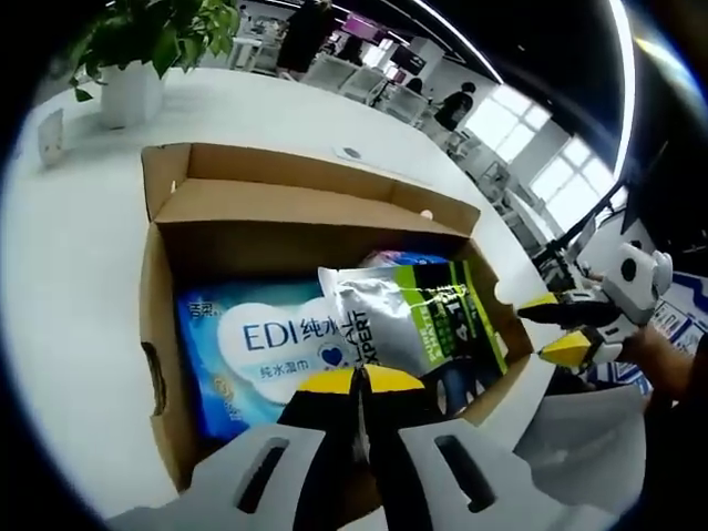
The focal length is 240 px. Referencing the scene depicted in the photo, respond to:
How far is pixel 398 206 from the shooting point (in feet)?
1.106

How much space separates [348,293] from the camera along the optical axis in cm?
13.6

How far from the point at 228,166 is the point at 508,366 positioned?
35.7 centimetres

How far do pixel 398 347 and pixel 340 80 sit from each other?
222.0 cm

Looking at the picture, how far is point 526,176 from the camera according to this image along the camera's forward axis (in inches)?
141.34

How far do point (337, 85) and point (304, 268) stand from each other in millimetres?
2191

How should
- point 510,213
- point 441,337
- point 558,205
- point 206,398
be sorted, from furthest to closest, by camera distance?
point 558,205 > point 510,213 > point 441,337 > point 206,398

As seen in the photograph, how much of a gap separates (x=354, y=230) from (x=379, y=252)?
3.7 cm

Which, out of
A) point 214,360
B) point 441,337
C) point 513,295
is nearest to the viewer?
point 214,360

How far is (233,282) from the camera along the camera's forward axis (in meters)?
0.150

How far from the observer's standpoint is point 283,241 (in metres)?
0.142

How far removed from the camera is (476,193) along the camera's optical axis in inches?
31.64

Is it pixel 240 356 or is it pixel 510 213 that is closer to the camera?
pixel 240 356

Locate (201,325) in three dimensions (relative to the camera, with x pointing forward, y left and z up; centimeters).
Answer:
(12.3, 9.8, -3.8)

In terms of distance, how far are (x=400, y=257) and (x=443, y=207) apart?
0.139 metres

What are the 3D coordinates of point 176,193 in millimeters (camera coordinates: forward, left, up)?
(138, 139, 55)

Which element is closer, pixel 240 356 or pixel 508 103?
pixel 240 356

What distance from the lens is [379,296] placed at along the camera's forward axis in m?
0.143

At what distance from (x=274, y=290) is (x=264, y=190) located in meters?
0.113

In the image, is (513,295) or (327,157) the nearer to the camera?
(327,157)

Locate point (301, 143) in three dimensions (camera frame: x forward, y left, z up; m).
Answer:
(0.382, 0.097, 0.223)

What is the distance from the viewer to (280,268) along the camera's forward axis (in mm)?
164

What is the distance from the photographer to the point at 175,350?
9.1 centimetres
